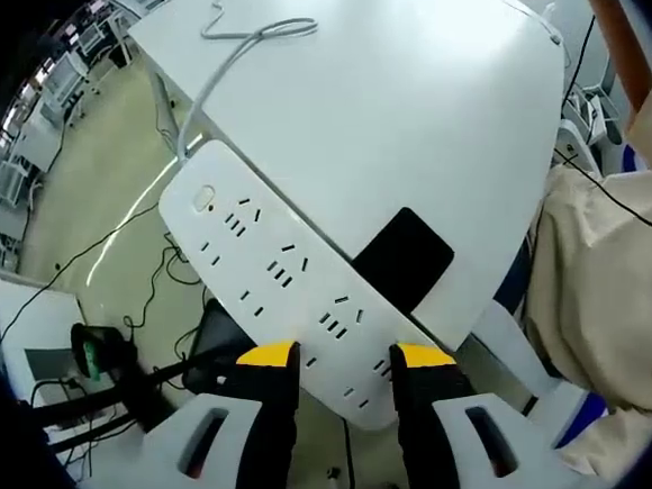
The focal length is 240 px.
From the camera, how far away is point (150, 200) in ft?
3.189

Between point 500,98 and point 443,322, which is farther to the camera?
point 500,98

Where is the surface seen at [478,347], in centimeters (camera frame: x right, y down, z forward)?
(18.9, 13.4, 23.2)

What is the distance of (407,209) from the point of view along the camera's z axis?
0.492 ft

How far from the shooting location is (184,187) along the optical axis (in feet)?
0.478

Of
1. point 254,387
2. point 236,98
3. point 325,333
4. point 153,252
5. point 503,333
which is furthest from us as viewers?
point 153,252

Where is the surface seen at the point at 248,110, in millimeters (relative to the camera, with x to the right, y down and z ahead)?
(-68, -113, 171)

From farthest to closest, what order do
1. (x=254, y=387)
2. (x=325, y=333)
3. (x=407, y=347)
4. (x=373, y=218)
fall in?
1. (x=373, y=218)
2. (x=325, y=333)
3. (x=407, y=347)
4. (x=254, y=387)

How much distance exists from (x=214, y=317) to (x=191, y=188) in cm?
79.8

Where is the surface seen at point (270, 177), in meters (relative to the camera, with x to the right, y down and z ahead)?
(-0.039, -0.047, 0.157)

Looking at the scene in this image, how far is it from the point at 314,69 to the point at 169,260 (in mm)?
1041

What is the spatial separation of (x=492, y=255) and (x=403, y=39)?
27.0cm

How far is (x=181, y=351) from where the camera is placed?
832mm

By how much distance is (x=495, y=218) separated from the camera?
149mm

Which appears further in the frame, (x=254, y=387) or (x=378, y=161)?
(x=378, y=161)

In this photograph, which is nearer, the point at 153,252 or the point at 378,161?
the point at 378,161

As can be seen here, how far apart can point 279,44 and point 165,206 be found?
0.710 ft

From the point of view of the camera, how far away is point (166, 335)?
2.772 ft

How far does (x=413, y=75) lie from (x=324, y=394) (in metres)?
0.278

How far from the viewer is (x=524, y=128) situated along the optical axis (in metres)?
0.170

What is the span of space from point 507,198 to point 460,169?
0.169ft

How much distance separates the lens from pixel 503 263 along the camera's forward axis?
0.142 meters

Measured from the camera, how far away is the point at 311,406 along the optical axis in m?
0.794
